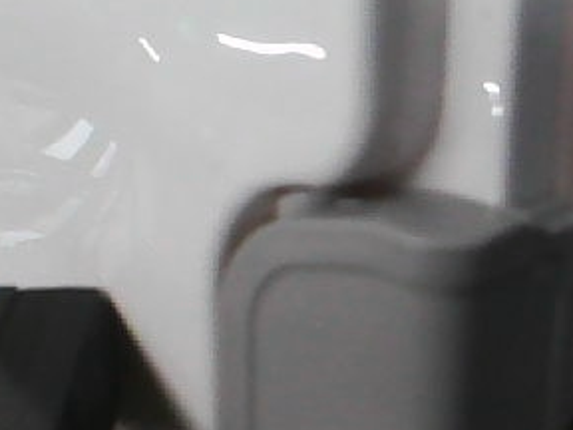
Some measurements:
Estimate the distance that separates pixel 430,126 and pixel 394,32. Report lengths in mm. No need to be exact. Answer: 9 millimeters
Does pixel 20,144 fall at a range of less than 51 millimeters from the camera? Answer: No
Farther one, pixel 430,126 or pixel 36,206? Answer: Pixel 36,206
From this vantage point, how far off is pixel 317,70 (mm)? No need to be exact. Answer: 82 millimeters
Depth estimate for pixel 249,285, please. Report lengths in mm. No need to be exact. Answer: 87 millimeters
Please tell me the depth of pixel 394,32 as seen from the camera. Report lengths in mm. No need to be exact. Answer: 78 millimeters
